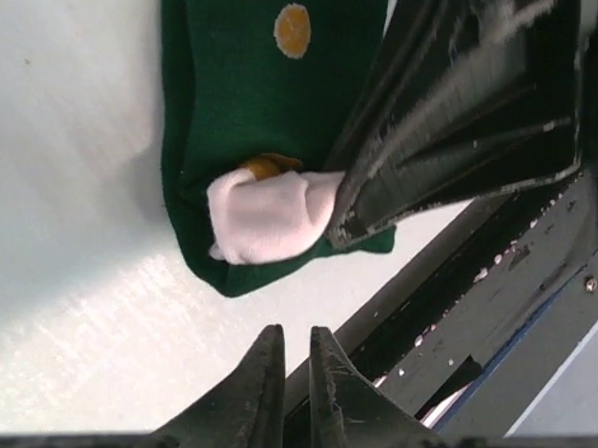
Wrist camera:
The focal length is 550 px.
Input: Whether the green sock @ x=256, y=102 is to the gripper's right.
A: Yes
B: No
Output: B
Input: if the hand moves 9.9 centimeters straight ahead, does it still fall short of the green sock @ x=256, y=102
A: No
B: Yes
Output: A
